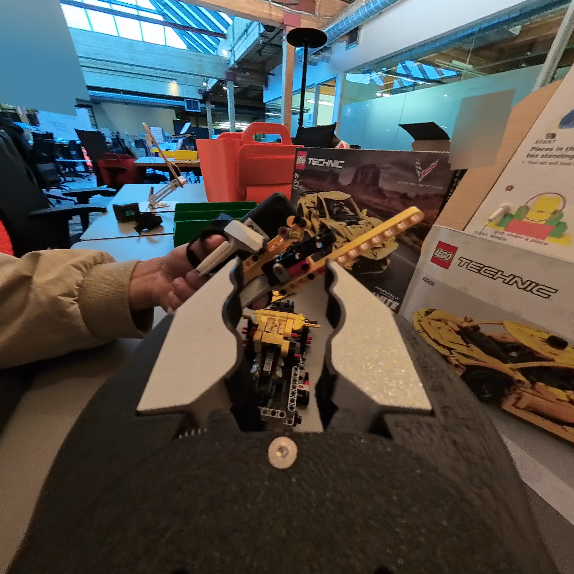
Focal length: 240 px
[request] Of the booklet at pixel <497, 310> and the spot at pixel <562, 52>, which has the smaller depth?
A) the booklet at pixel <497, 310> B) the spot at pixel <562, 52>
[reply] A
[request] Distance of the spot at pixel <566, 1> relative to the partly built chassis at pixel <279, 357>?
A) 181.3 in B) 88.1 in
[reply] A
[request] Give the depth of the partly built chassis at pixel <279, 357> relative to the camera.
A) 16.2 in B) 11.3 in
[reply] B
